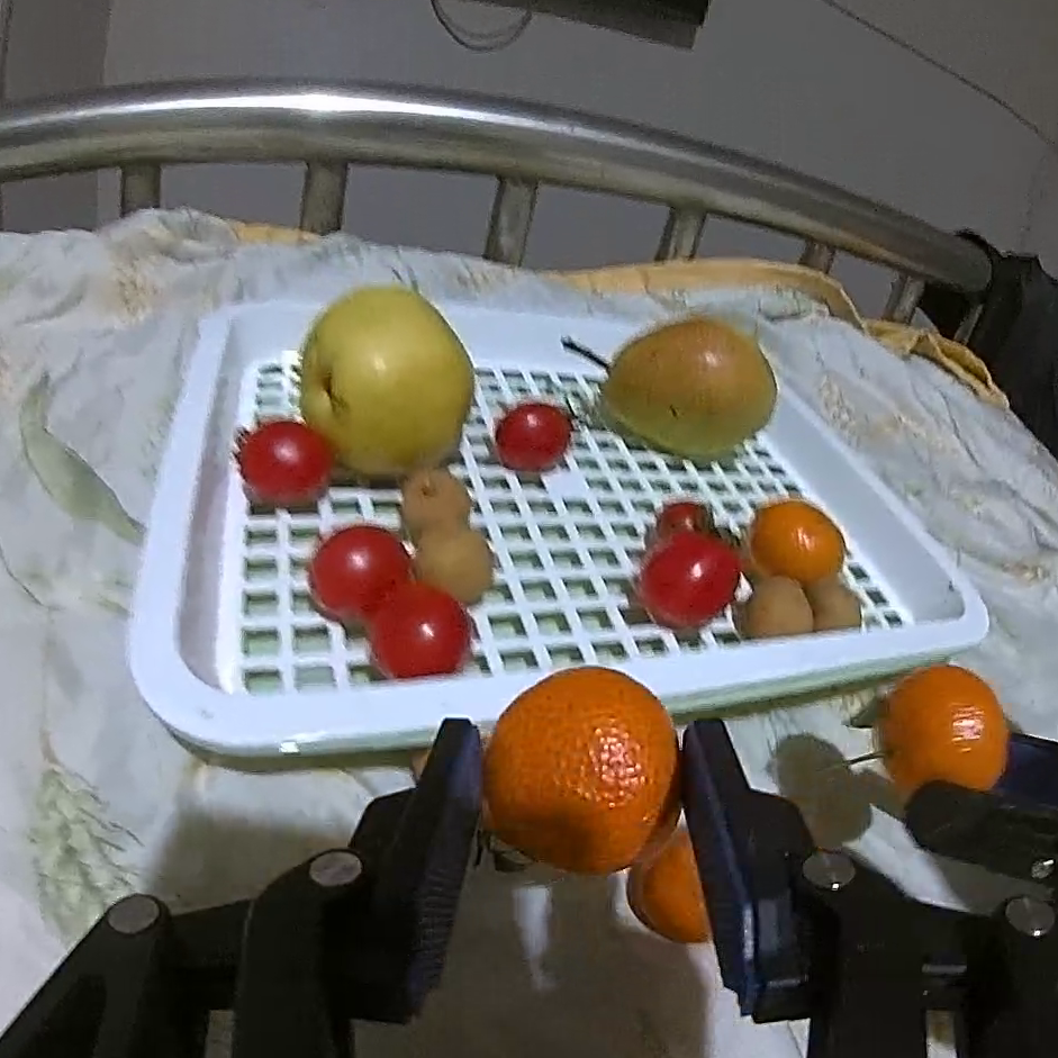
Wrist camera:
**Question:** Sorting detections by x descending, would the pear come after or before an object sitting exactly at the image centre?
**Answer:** before

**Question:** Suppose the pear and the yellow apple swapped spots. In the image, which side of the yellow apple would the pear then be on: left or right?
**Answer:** left

